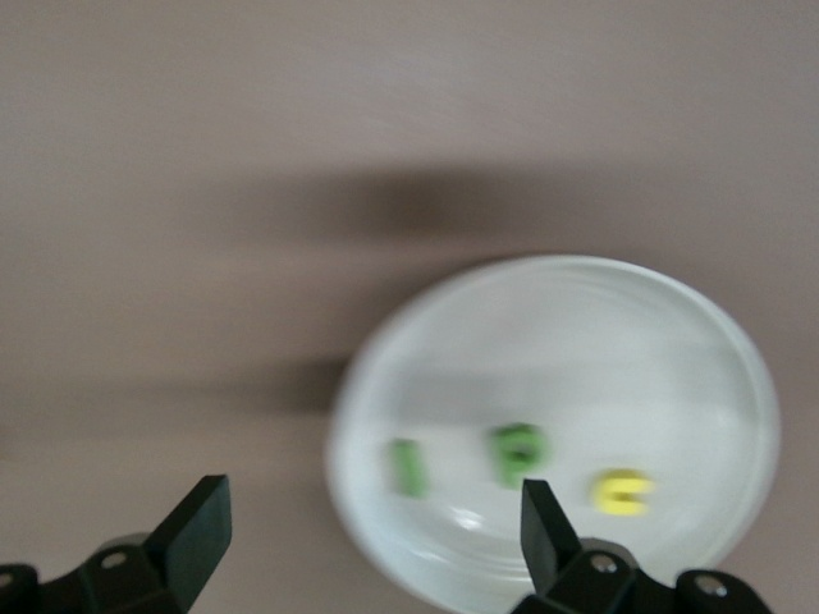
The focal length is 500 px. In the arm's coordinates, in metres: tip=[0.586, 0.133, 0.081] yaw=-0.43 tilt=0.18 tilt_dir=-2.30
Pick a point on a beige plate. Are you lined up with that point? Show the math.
Beige plate: pixel (666, 333)
Where the gripper would land: (396, 388)
Error right in the picture ~ 0.122 m
Error up in the picture ~ 0.029 m
Picture right, in the arm's axes = (cos(yaw), sin(yaw)) = (cos(-0.43), sin(-0.43)) = (0.909, -0.417)
Picture up, in the arm's axes = (-sin(yaw), cos(yaw)) = (0.417, 0.909)
Move = error right * picture right + error up * picture up = 0.122 * (0.909, -0.417) + 0.029 * (0.417, 0.909) = (0.123, -0.025) m
Target = tip + move = (0.586, 0.133) + (0.123, -0.025) = (0.709, 0.108) m
Length of the move = sqrt(0.123**2 + (-0.025)**2) = 0.126 m
Lined up (within 0.02 m)? 0.126 >= 0.02, so no
